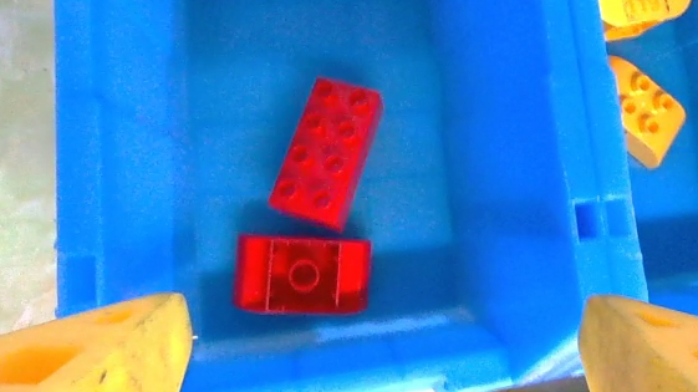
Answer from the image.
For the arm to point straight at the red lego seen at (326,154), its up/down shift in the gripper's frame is 0.041 meters down.
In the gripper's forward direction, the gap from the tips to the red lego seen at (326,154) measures 0.116 meters.
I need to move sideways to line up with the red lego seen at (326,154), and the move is 0.026 meters left.
